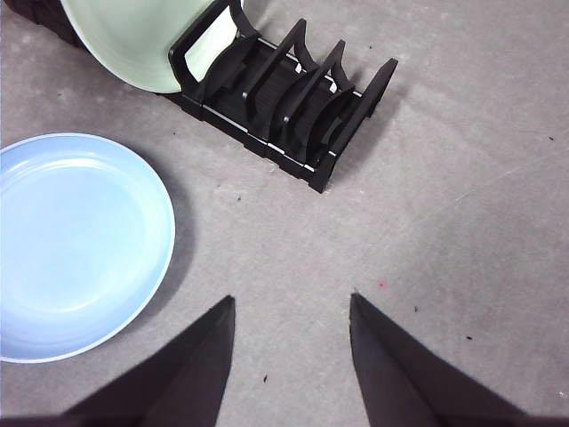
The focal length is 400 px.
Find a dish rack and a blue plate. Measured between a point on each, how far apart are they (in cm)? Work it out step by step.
Dish rack: pixel (295, 110), depth ≈ 35.3 cm
Blue plate: pixel (87, 213), depth ≈ 37.0 cm
Difference in the image plane ≈ 21.2 cm
Depth difference = 37.0 - 35.3 = 1.7 cm
Straight-line distance = sqrt(difference in the image plane^2 + depth difference^2) = sqrt(21.2^2 + 1.7^2) = 21.3 cm
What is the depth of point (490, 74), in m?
0.468
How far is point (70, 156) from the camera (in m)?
0.380
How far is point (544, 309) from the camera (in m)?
0.378
